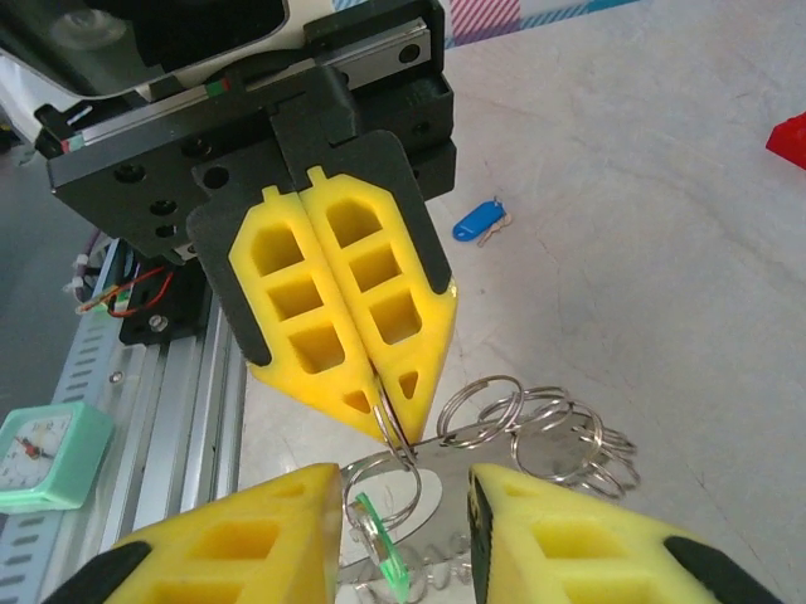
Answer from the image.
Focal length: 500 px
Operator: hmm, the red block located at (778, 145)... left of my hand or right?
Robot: Right.
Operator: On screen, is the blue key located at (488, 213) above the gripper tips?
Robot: Yes.
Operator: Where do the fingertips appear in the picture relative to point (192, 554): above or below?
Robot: Above.
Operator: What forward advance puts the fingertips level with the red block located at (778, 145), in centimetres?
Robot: 32.6 centimetres.
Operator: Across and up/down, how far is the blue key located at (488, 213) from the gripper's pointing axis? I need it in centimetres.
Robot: 6.9 centimetres to the right; 3.7 centimetres down.
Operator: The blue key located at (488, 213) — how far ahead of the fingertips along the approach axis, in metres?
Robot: 0.320 metres.
